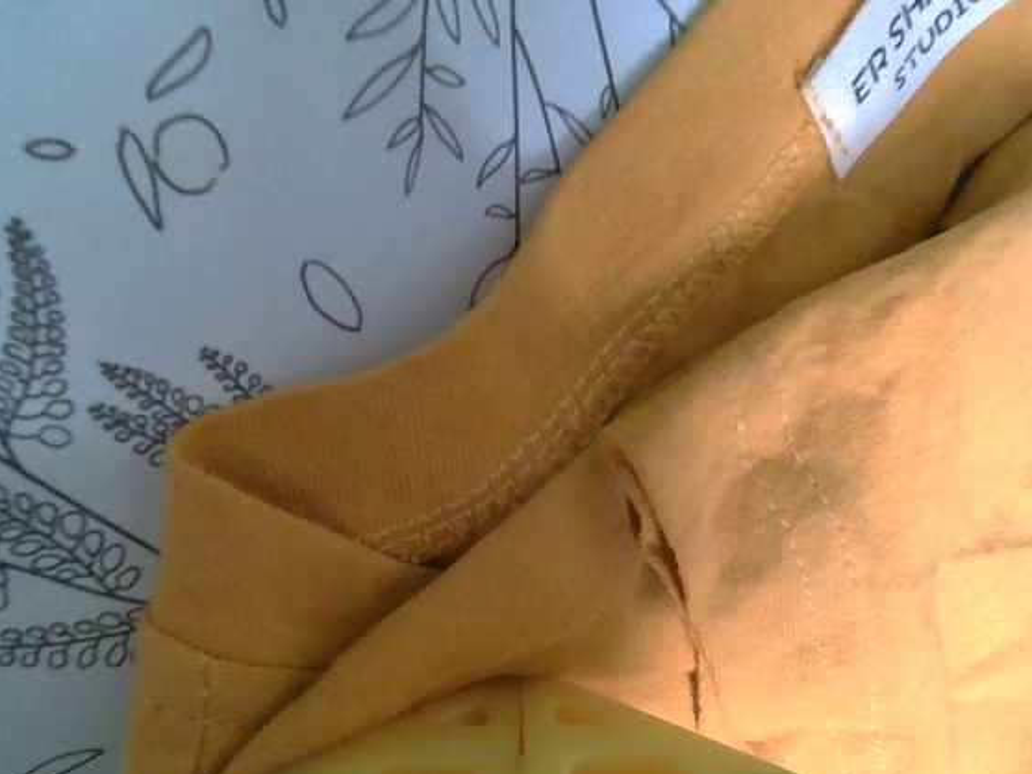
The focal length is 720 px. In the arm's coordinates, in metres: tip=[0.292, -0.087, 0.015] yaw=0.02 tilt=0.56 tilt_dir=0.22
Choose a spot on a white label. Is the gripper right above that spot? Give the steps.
White label: pixel (890, 65)
Where the gripper would land: (520, 709)
Error right in the image ≈ 0.051 m
Error up in the image ≈ 0.077 m
Image right, in the arm's axes = (cos(yaw), sin(yaw)) = (cos(0.02), sin(0.02)) = (1.000, 0.020)
Image up, in the arm's axes = (-sin(yaw), cos(yaw)) = (-0.020, 1.000)
Move = error right × image right + error up × image up = 0.051 × (1.000, 0.020) + 0.077 × (-0.020, 1.000) = (0.049, 0.078) m
Target = tip + move = (0.292, -0.087) + (0.049, 0.078) = (0.341, -0.009) m
Length of the move = √(0.049² + 0.078²) = 0.092 m
Lined up (within 0.02 m)? 0.092 ≥ 0.02, so no
